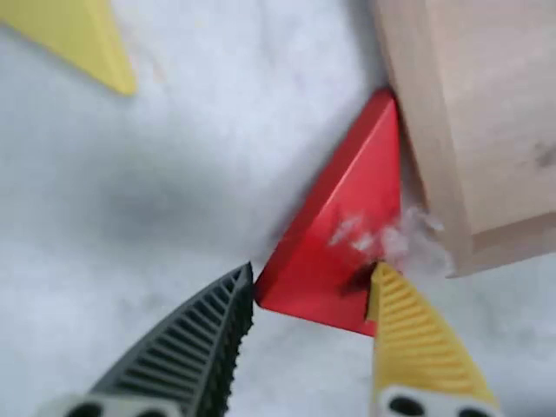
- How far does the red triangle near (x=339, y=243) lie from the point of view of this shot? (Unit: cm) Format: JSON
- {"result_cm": 11.5}
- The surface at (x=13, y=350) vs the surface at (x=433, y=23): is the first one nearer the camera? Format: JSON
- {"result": false}
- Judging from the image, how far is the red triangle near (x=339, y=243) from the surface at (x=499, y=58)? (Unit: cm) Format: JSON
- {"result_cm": 6.4}
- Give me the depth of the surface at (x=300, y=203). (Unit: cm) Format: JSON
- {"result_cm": 12.3}
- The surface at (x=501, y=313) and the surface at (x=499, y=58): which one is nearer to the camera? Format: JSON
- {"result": "surface at (x=499, y=58)"}
